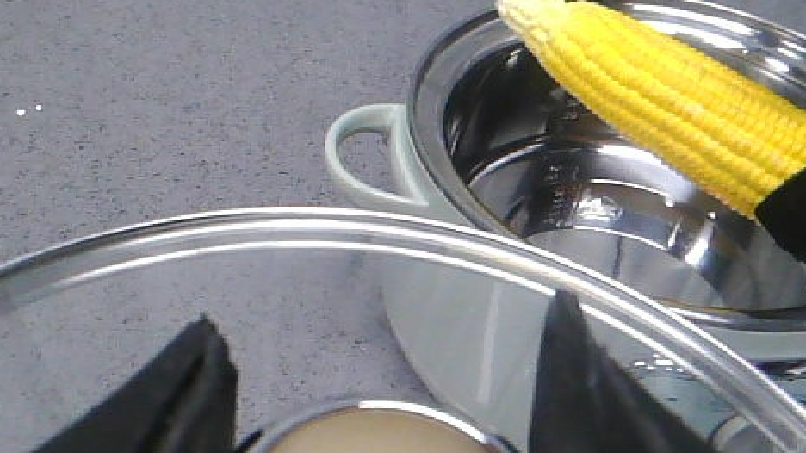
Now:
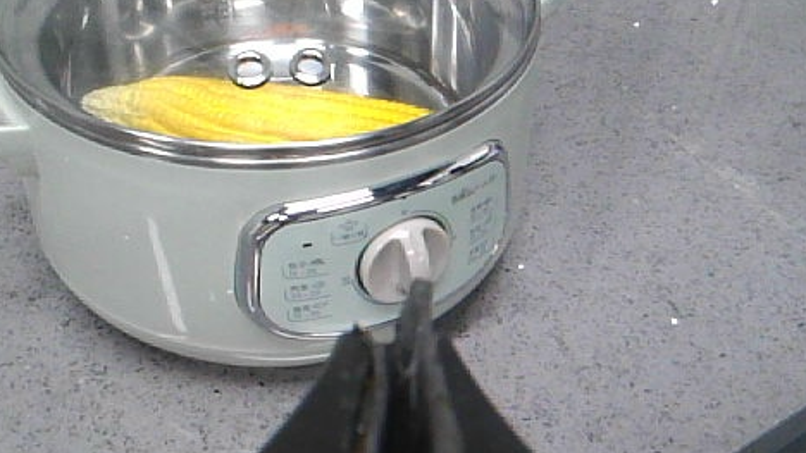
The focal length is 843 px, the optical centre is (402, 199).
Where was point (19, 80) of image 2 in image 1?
[433, 163]
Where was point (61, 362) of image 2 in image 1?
hidden
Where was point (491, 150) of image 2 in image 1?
out of view
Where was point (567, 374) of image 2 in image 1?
out of view
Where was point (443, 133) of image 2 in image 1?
out of view
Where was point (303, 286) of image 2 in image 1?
hidden
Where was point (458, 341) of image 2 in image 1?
out of view
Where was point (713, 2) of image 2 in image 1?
out of view
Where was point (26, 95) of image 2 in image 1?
[435, 179]
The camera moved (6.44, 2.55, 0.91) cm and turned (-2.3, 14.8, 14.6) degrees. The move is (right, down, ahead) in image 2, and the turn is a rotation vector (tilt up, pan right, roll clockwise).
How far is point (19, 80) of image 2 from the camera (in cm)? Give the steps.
In image 1: (433, 163)
Lens distortion: small
Without the rotation = (433, 163) rotated by (2.3, -14.8, -14.6) degrees = (199, 149)
Parallax in x = 199 - 19 = 180 px
Pixels from centre = 199 - 402 = -203 px
Depth = (focal length · move right - pixels from centre · move ahead) / parallax = (843 · 6.44 - (-203) · 0.91) / 180 = (5428.92 - (-184.73)) / 180 = 5613.65 / 180 = 31.2 cm
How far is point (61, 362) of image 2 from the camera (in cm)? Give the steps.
In image 1: hidden, so can't triangulate
Estimated depth ≈ 38.7 cm
